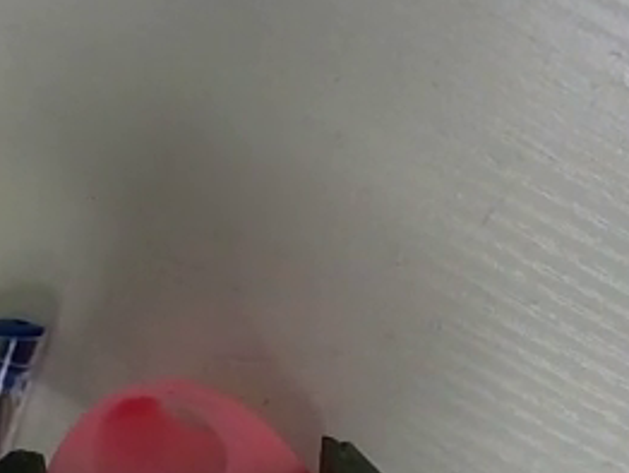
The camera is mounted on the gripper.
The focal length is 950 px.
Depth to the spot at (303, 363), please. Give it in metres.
0.151 m, roughly.
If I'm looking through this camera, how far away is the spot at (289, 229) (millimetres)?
146 mm from the camera.
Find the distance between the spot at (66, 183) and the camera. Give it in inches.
About 5.9 in from the camera.
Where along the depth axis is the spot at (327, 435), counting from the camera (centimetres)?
15.2 cm, roughly.
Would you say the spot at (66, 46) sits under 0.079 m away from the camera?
no
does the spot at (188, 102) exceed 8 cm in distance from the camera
yes
